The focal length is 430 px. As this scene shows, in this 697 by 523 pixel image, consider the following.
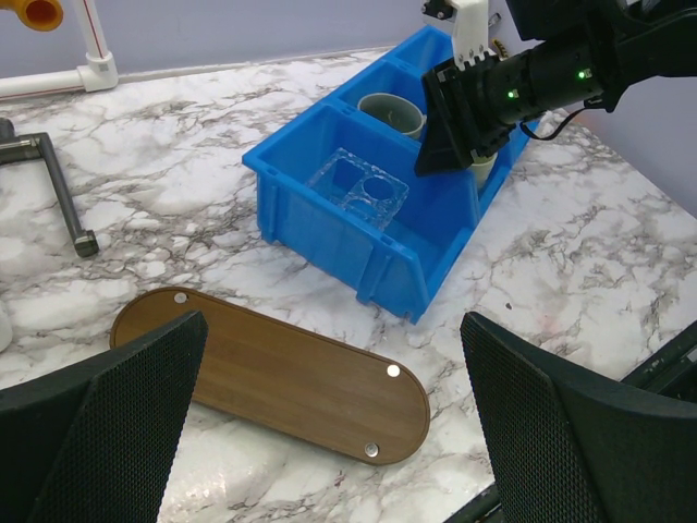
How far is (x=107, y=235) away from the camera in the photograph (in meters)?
0.479

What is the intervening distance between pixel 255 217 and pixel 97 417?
18.20 inches

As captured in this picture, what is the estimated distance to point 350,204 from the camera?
0.465 m

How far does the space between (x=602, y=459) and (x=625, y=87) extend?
0.346 meters

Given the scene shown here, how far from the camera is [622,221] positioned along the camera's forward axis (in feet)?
2.221

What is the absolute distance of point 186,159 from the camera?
1.872ft

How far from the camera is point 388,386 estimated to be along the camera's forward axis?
0.413 metres

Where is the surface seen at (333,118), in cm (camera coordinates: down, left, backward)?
(-18.0, 2.2, -51.7)

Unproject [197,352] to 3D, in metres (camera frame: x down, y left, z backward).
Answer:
(0.029, 0.052, -0.144)

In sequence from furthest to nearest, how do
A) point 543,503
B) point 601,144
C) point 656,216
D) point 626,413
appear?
point 601,144 → point 656,216 → point 543,503 → point 626,413

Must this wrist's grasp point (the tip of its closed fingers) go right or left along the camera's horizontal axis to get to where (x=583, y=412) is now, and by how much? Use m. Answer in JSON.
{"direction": "right", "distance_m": 0.046}

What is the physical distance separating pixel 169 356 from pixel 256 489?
29.5 cm

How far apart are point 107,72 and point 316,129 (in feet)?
1.110

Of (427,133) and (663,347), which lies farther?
(663,347)

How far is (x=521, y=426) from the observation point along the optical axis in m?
0.099

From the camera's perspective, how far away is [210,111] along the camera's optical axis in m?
0.637

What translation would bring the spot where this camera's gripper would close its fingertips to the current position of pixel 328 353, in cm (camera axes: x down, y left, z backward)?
(6.6, 1.7, -27.1)

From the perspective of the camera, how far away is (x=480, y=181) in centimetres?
56.3

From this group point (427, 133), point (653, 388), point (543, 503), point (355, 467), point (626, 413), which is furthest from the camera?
point (653, 388)

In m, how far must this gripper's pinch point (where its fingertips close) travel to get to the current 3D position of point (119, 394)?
0.071

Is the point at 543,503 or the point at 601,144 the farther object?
the point at 601,144

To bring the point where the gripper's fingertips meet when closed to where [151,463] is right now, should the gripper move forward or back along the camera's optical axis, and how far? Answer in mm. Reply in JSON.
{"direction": "back", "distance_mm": 39}

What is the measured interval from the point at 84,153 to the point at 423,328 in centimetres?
48.0

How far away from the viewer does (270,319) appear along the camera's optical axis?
1.408ft

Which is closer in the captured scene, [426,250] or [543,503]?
[543,503]

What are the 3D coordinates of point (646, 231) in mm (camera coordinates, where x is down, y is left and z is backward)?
(-56, -471, -676)
